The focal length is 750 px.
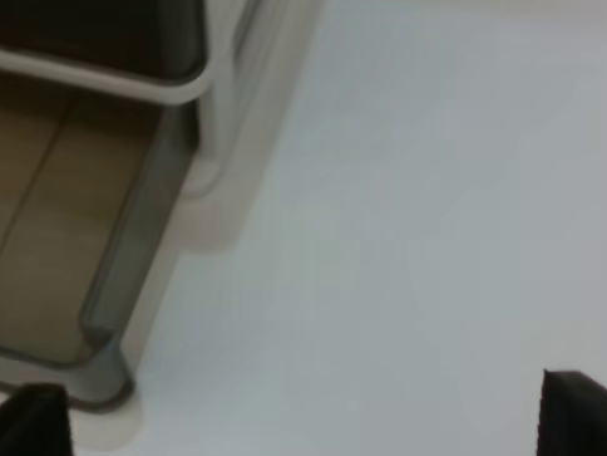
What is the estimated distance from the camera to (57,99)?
0.476m

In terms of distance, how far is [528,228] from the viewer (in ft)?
1.534

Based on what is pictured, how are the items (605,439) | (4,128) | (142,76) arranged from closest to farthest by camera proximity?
(605,439) → (142,76) → (4,128)

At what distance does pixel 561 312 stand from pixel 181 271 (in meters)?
0.220

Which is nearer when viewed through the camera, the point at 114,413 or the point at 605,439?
the point at 605,439

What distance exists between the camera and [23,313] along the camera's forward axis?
0.415 meters

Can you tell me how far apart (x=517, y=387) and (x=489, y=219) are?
0.105 m

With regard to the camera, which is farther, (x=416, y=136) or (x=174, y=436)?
(x=416, y=136)

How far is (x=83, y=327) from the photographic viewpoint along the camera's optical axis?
0.327 metres

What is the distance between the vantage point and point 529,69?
52.7 cm

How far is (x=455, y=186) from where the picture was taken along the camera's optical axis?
1.570 ft

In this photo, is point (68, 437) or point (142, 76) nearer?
point (68, 437)

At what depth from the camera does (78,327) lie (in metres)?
0.329

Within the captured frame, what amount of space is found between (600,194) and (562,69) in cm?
9.9

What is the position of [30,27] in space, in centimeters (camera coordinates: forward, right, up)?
(35.3, -12.8, 9.4)

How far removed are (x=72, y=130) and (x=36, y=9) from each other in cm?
13.3

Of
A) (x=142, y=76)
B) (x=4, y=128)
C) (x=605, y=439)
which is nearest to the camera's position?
(x=605, y=439)

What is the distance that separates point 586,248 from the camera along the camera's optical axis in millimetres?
464

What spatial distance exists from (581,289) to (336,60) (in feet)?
0.711

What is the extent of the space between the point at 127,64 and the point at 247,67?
138 mm

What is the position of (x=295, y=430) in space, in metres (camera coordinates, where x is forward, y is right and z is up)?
(0.400, -0.004, -0.106)

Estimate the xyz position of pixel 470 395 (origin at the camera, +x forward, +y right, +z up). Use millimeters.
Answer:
(415, 91, -90)

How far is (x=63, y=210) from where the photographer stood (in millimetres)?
443
